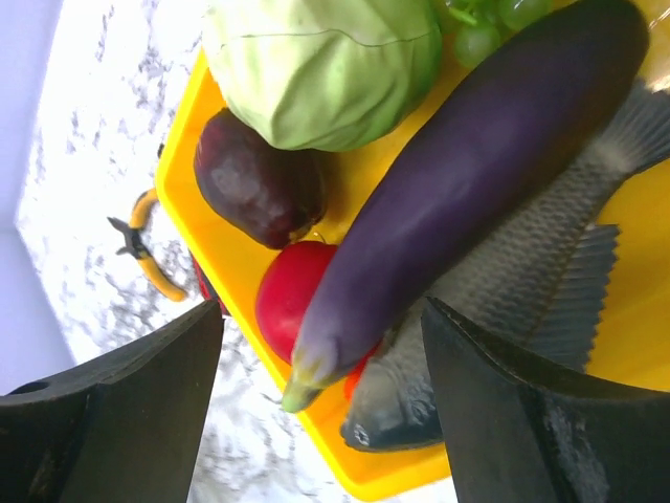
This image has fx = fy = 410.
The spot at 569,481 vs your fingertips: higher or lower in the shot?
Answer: Lower.
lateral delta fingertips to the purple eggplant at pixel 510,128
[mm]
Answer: Right 64 mm.
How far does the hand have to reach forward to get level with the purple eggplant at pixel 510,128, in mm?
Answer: Approx. 38 mm.
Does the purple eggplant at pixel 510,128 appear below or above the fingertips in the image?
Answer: Above.
